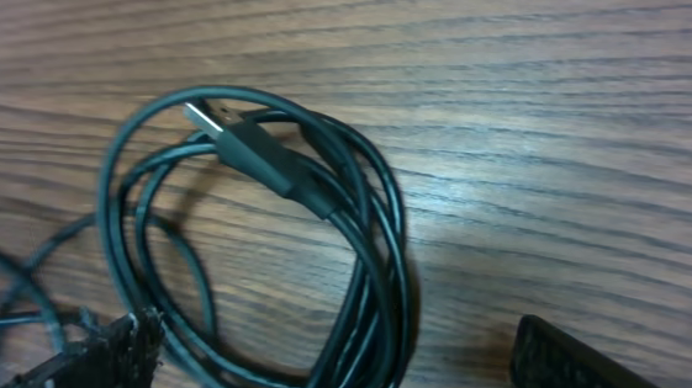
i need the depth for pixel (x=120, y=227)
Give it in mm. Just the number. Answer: 153
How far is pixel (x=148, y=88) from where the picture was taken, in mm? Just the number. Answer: 168
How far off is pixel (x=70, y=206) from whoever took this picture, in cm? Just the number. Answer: 16.9
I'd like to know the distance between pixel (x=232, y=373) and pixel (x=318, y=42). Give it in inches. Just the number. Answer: 4.9
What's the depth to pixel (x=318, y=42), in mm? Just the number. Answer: 151
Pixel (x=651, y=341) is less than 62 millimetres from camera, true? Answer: No
